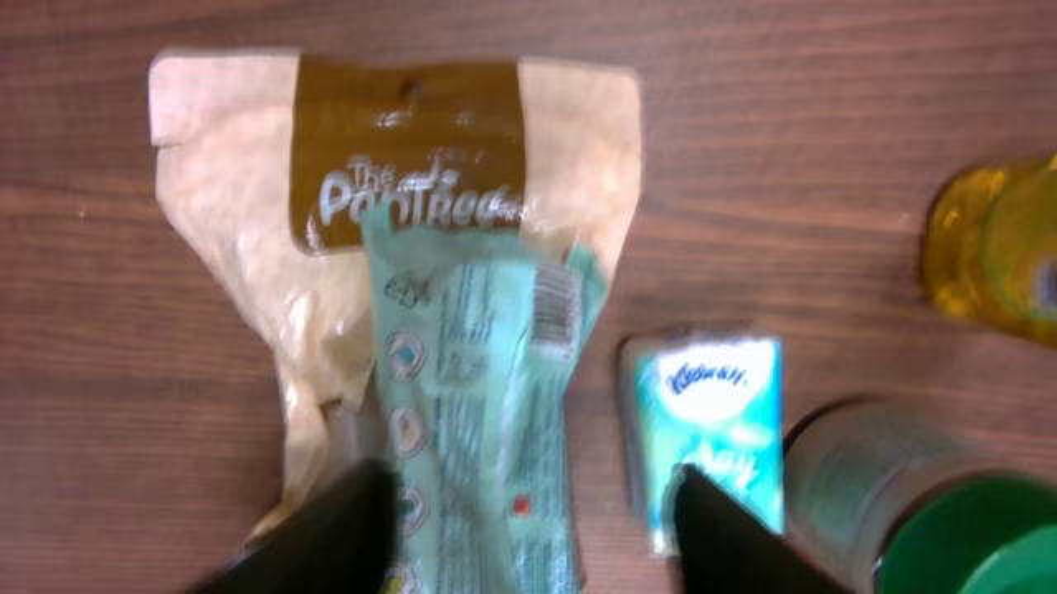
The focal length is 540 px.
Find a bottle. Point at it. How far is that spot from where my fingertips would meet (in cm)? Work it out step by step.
Where the fingertips would meet: at (524, 488), depth ≈ 9.5 cm
Bottle: at (988, 253), depth ≈ 17.4 cm
Forward = object depth - fingertip depth = 17.4 - 9.5 = 7.9 cm
Right of the fingertips ≈ 15.1 cm
Down from the fingertips ≈ -4.9 cm
Total distance = √(forward² + right² + down²) = √(7.9² + 15.1² + (-4.9)²) = 17.7 cm
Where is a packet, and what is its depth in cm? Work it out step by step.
Pixel: (699, 377)
Edge pixels: (627, 443), (781, 440)
Apparent size = √((781 - 627)² + (443 - 440)²) = 154 px
Real size ≈ 5.2 cm
Depth = focal length · real size / apparent size = 540 · 5.2 / 154 = 18.2 cm
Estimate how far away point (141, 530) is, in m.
0.21
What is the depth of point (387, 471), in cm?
9.0
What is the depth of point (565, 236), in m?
0.18
